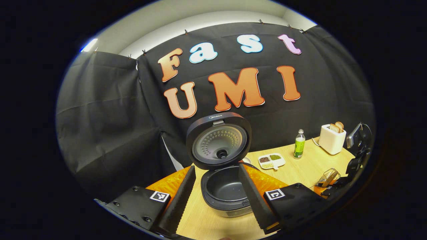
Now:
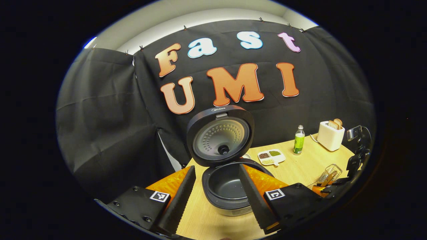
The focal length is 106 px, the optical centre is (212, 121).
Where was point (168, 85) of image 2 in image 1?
[171, 90]
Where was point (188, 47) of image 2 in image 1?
[190, 52]
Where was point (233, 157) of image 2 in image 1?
[231, 161]
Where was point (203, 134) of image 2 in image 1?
[201, 139]
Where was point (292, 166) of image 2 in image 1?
[291, 170]
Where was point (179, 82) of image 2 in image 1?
[181, 87]
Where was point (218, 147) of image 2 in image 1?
[217, 151]
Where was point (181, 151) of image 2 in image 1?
[184, 154]
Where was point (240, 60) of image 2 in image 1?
[241, 64]
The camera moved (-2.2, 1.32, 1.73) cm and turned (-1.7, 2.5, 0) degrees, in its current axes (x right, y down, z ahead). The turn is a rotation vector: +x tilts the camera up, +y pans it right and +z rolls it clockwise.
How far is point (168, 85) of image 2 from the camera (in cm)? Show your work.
Match in image 1: (171, 90)
Lens distortion: too large to triangulate
Estimated depth ≈ 80.9 cm
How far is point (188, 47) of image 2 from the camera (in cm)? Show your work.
Match in image 1: (190, 52)
Lens distortion: too large to triangulate
Estimated depth ≈ 66.7 cm
